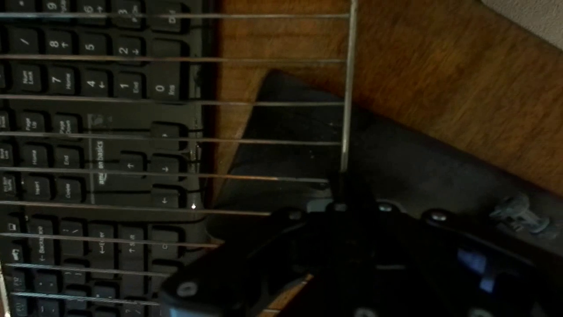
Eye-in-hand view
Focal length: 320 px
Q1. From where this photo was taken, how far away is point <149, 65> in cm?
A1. 18.0 cm.

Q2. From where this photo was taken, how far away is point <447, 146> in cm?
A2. 18.4 cm.

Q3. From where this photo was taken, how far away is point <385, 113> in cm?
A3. 18.8 cm.

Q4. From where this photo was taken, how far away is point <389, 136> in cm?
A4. 18.1 cm.

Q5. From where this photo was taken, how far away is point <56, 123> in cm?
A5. 18.7 cm.

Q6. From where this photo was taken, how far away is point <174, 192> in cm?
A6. 19.3 cm.

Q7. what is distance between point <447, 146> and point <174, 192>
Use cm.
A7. 16.1 cm.

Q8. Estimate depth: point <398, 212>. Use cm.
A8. 12.6 cm.

